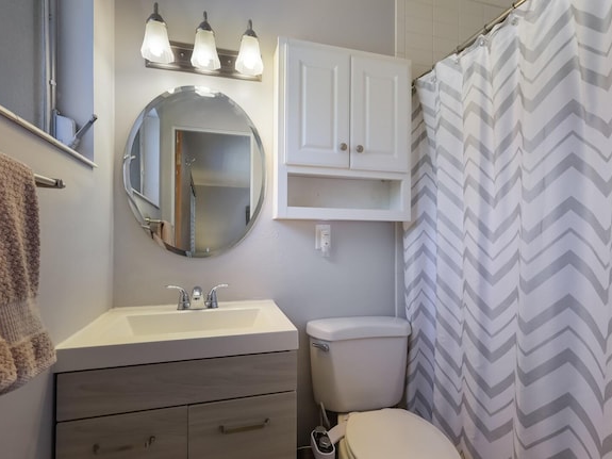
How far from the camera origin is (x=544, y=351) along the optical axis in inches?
35.3

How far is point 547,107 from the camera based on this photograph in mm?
895

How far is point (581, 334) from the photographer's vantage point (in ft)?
2.71

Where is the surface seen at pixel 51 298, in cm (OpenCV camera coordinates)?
(-67, 18, 82)

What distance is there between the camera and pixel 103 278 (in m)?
1.20

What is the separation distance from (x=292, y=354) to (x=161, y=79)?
1.27 metres

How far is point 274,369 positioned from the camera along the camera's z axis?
1018mm

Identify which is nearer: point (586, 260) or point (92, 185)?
point (586, 260)

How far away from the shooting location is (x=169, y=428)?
3.08 ft

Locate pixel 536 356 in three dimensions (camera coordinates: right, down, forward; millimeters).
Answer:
(709, 388, 913)

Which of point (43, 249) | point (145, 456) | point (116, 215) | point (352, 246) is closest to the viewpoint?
point (43, 249)

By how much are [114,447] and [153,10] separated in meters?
1.62

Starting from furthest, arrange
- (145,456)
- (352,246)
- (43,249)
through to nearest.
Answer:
(352,246), (145,456), (43,249)

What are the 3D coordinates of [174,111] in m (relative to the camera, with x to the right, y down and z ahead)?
(-0.59, -0.53, 1.37)

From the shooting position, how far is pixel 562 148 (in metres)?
0.86

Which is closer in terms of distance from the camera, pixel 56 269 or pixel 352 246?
pixel 56 269

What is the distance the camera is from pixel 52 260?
82 cm

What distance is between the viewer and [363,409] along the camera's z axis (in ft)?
4.42

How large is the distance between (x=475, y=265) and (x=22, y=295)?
130 cm

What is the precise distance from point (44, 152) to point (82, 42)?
1.81 ft

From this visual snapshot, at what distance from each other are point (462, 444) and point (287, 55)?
69.8 inches

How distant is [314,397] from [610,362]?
1.11 meters
